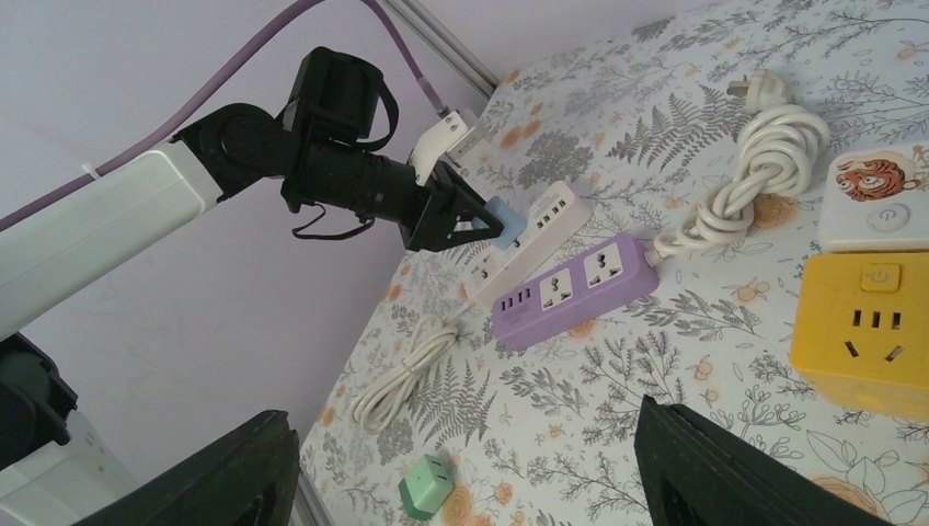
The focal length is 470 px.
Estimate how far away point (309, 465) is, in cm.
66.0
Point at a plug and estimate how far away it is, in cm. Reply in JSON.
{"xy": [766, 90], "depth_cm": 36.7}
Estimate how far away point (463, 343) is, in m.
0.538
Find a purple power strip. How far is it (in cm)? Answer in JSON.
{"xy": [608, 276], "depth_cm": 39.2}
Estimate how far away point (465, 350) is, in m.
0.530
